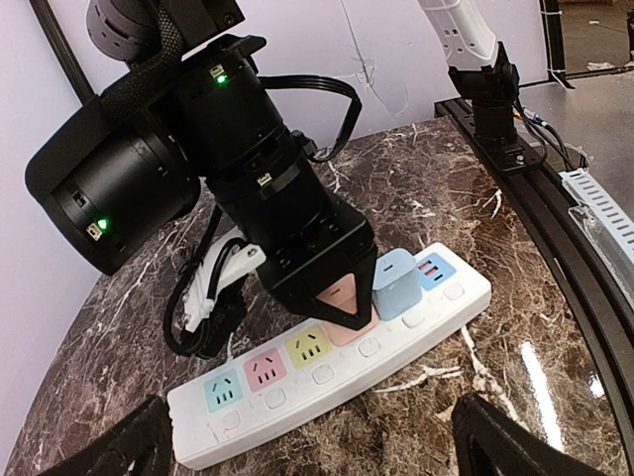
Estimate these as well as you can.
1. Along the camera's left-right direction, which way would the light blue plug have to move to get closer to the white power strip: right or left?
Left
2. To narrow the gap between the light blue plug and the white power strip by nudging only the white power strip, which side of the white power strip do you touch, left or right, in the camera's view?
Left
